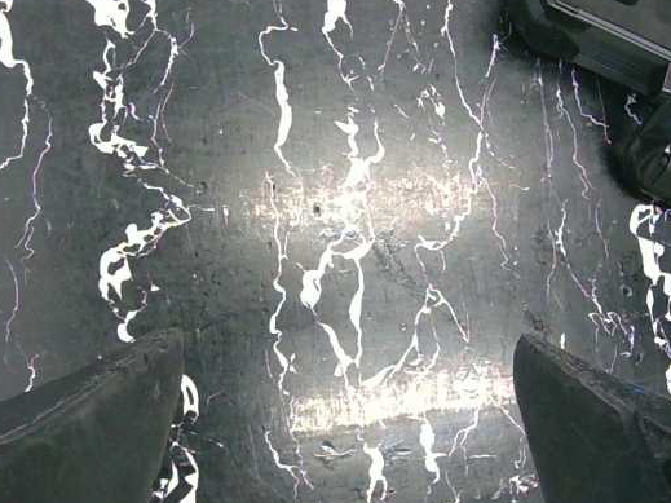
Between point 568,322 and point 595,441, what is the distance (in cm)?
26.5

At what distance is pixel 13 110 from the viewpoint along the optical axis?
301mm

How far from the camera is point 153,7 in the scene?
0.314 m

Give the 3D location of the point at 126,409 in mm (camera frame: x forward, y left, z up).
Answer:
(113, 42, -32)

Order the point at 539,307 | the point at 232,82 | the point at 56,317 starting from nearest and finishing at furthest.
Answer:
the point at 56,317, the point at 232,82, the point at 539,307

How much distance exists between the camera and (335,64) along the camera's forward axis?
32.8 centimetres

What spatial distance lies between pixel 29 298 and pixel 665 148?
0.367m

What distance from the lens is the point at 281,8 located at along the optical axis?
0.325 metres

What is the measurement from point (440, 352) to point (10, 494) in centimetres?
27.6

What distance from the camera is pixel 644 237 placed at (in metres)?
0.353

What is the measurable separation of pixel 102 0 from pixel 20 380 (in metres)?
0.208

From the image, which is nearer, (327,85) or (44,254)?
(44,254)

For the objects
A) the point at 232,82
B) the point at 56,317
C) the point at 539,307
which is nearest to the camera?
the point at 56,317

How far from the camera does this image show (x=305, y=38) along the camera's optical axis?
0.326m

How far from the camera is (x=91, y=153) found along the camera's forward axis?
30.5 cm

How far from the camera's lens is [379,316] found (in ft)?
1.063

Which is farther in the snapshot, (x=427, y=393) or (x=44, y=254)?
(x=427, y=393)

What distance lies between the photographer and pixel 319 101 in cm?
32.6

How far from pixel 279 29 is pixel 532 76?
0.513ft

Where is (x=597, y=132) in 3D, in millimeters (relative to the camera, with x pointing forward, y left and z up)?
(352, -167, 76)

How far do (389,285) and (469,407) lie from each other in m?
0.089

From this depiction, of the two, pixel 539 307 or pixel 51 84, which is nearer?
pixel 51 84

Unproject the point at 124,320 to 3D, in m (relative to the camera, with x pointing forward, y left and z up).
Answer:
(0.303, 0.113, -0.037)
